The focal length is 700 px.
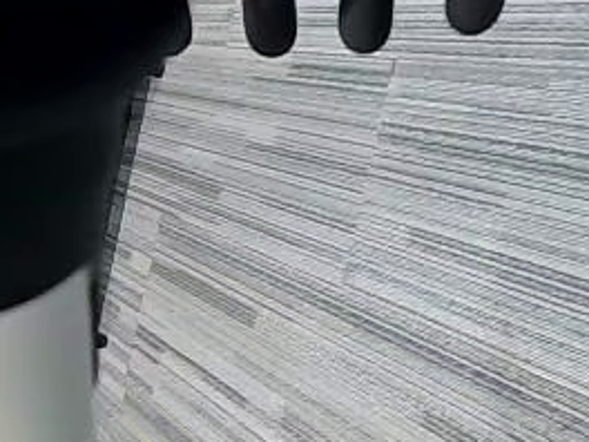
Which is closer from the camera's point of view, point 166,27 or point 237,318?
point 166,27

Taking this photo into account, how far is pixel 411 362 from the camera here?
0.764 m

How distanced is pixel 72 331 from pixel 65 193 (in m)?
0.017

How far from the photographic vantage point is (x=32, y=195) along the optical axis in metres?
0.060

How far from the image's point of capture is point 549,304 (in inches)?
26.21

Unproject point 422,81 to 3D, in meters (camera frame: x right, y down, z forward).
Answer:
(0.141, -0.156, 0.788)

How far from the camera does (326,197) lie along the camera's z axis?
2.865ft

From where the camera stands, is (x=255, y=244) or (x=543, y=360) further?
(x=255, y=244)

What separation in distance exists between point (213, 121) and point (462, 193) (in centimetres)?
44.1

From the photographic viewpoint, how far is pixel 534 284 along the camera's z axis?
67.6 cm

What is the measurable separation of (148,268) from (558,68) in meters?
0.705

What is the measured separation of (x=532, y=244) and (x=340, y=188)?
25.1 cm

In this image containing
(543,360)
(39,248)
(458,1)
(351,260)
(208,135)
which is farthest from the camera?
(208,135)

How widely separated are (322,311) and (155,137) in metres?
0.470

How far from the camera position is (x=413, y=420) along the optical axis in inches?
29.70

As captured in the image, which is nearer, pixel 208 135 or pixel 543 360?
pixel 543 360

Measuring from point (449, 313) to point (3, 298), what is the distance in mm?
704

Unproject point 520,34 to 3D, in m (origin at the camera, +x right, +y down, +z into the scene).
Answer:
(0.222, -0.186, 0.709)

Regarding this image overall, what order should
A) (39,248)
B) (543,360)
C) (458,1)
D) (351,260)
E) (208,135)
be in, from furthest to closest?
1. (208,135)
2. (351,260)
3. (543,360)
4. (458,1)
5. (39,248)

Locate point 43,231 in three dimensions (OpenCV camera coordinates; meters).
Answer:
(-0.023, 0.001, 0.063)

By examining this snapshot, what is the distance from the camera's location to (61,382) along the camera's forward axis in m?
0.074

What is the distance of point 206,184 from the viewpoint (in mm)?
1045

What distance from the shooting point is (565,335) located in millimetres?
652
